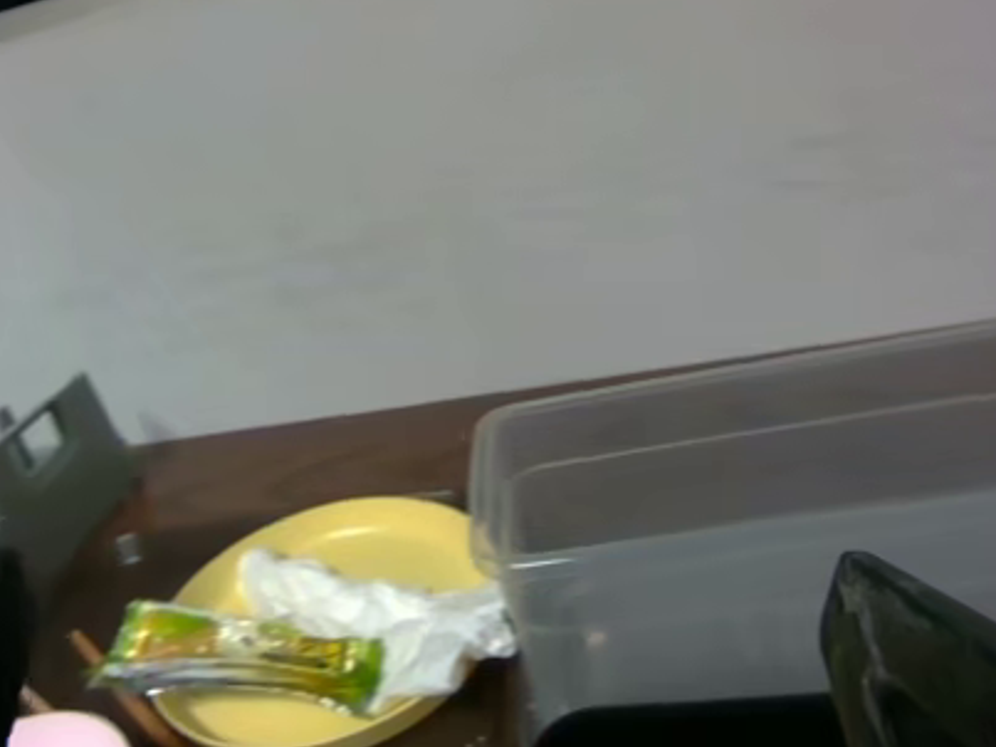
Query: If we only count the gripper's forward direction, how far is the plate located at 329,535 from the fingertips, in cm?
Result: The plate located at 329,535: 32.3cm.
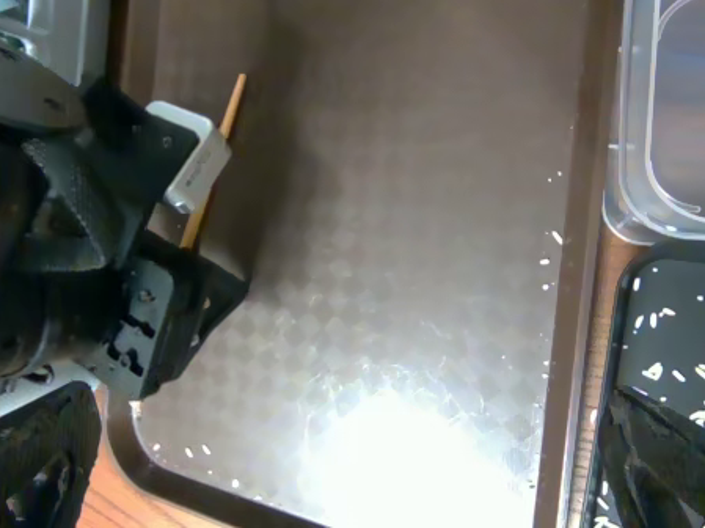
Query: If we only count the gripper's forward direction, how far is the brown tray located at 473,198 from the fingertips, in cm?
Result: The brown tray located at 473,198: 18.2cm.
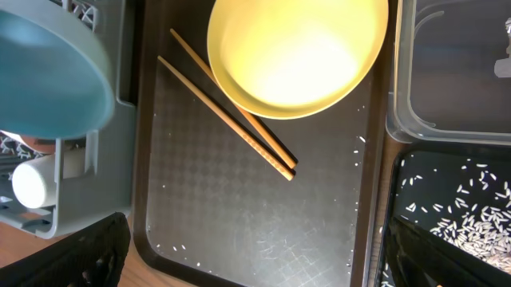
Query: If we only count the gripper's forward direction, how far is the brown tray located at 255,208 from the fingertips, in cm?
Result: The brown tray located at 255,208: 16.7cm.
